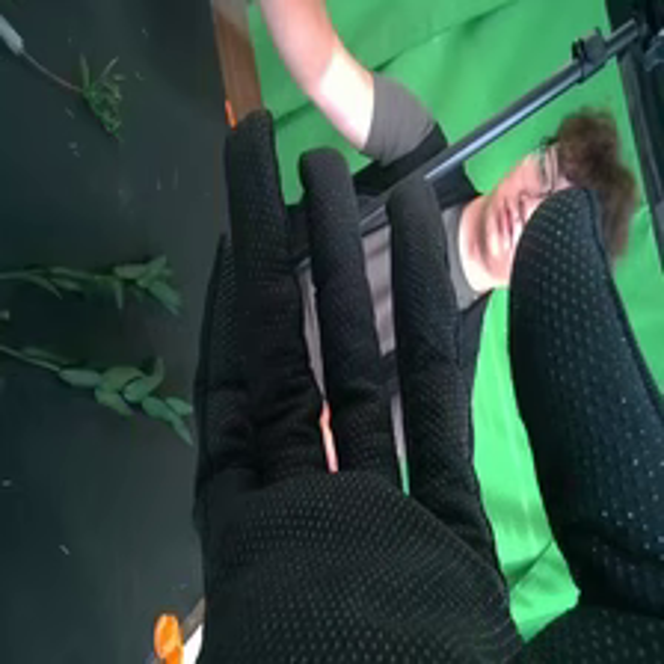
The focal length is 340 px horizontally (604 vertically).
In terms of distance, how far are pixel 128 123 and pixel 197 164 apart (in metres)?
0.08

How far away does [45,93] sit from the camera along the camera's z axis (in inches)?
7.25

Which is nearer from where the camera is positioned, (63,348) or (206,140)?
(63,348)

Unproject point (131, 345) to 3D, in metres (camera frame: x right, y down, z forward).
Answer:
(-0.126, 0.005, 0.206)

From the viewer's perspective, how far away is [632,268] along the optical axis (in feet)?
3.99

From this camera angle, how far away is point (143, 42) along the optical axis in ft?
0.88

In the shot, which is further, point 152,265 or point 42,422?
point 152,265

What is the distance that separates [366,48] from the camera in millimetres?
1523

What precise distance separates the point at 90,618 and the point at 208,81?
0.31 metres

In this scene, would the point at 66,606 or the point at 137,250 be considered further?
the point at 137,250

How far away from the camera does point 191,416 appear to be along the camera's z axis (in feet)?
0.79

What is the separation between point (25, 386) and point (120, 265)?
0.07 m

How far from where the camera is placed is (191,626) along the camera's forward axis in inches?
8.33

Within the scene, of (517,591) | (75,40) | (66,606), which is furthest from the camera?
(517,591)

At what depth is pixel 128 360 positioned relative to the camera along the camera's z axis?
7.94 inches

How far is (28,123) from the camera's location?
6.80 inches

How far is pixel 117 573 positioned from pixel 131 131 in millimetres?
169

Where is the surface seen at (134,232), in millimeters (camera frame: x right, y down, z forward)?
(-135, -37, 225)

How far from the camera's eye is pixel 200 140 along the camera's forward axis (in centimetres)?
32.3

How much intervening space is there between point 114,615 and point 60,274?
0.10 meters

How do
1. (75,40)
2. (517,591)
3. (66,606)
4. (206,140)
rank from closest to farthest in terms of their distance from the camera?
(66,606) < (75,40) < (206,140) < (517,591)

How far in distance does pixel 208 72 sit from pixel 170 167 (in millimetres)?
126

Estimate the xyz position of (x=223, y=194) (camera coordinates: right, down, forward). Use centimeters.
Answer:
(-11.6, -8.0, 34.9)
